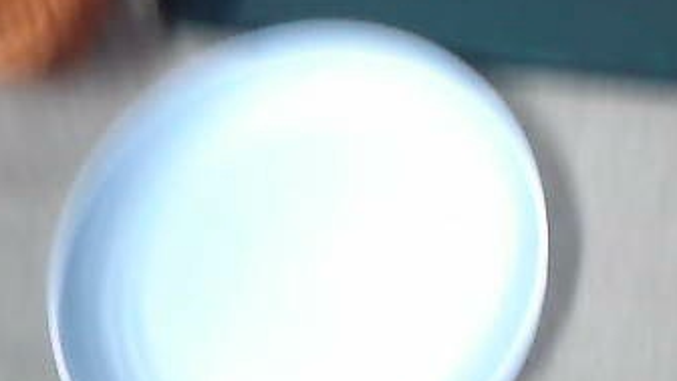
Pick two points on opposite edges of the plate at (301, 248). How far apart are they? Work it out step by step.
Actual size ≈ 20.2 cm
Edges: (59, 373), (532, 157)
Apparent size = √((532 - 59)² + (373 - 157)²) = 520 px
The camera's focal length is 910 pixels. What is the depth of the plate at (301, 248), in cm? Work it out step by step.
Depth = focal length · actual size / apparent size = 910 · 20.2 / 520 = 35.4 cm
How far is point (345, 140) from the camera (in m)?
0.379
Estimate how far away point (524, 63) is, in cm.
36.9
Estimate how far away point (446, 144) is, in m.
0.368
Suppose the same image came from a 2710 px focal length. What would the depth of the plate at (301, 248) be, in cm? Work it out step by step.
Depth = focal length · actual size / apparent size = 2710 · 20.2 / 520 = 105.3 cm
